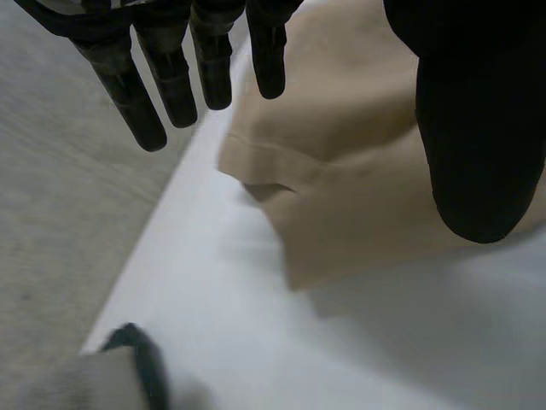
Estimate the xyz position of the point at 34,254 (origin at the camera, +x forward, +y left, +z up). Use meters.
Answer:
(0.471, 0.339, -0.066)

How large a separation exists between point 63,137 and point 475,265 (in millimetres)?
556

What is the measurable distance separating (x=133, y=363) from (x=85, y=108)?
1.580ft

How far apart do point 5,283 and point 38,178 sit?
150 millimetres

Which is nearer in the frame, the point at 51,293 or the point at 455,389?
the point at 455,389

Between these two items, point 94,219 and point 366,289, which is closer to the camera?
point 366,289

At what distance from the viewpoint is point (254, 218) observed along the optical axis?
0.288 meters

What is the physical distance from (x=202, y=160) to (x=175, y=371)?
307 millimetres

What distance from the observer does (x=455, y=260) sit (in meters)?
0.143

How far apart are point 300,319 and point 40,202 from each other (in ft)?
1.508

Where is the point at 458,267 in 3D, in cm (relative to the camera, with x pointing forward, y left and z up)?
(14.1, -7.8, -2.5)

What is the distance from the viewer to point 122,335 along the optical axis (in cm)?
30.9

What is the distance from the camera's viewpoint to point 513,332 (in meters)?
0.115

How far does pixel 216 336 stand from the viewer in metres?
0.244

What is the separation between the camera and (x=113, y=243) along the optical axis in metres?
0.534

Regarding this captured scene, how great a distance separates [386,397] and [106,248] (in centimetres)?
50.1

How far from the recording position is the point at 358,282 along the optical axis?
17.6cm

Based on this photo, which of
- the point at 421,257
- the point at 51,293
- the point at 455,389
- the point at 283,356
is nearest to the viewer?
the point at 455,389

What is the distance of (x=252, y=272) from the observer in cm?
25.1

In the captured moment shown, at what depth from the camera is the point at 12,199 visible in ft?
1.508

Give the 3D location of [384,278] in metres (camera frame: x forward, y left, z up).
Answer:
(0.165, -0.055, -0.035)

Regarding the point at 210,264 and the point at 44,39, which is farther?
the point at 44,39

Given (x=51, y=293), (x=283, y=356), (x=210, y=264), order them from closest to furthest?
(x=283, y=356), (x=210, y=264), (x=51, y=293)
